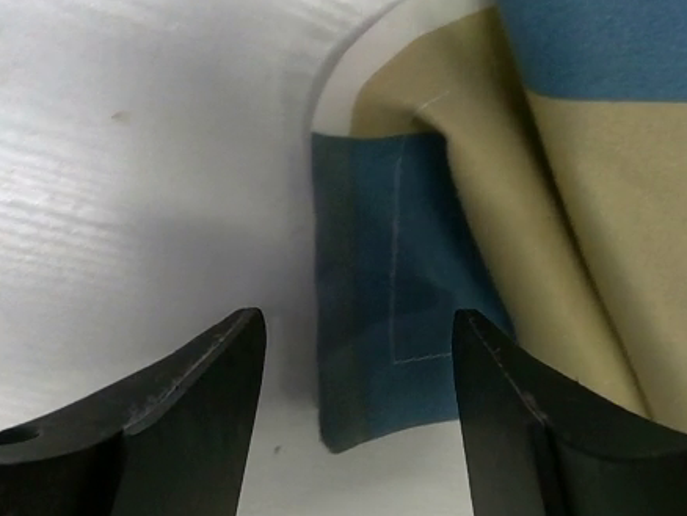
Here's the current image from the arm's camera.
Question: What's the depth of the point at [567, 352] in this frame? (Unit: inches) Round it.
Answer: Roughly 6 inches.

Question: What is the distance between the camera and the placemat seen at [623, 148]? (Unit: inches) Round it.
Answer: Roughly 5 inches.

Question: Estimate the camera's range to the dinner table seen at [76, 101]. (Unit: inches) Round it.
Answer: Roughly 5 inches.

Question: Need depth of the point at [599, 115] from the camera. (Unit: inches) Round it.
Answer: Roughly 5 inches.

Question: In this picture, how far from the camera is the point at [85, 113]? (Unit: inches) Round it.
Answer: Roughly 5 inches.

Question: Can you estimate how far the point at [567, 352] is from the dinner table seen at [76, 101]? (Unit: inches) Round it.
Answer: Roughly 5 inches.

